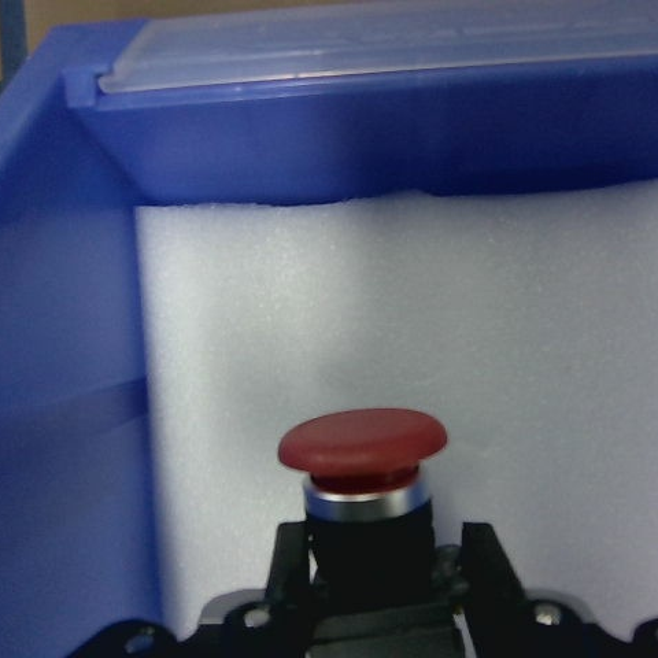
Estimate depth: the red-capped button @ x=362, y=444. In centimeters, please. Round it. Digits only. 15
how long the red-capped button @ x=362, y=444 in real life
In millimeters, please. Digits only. 39
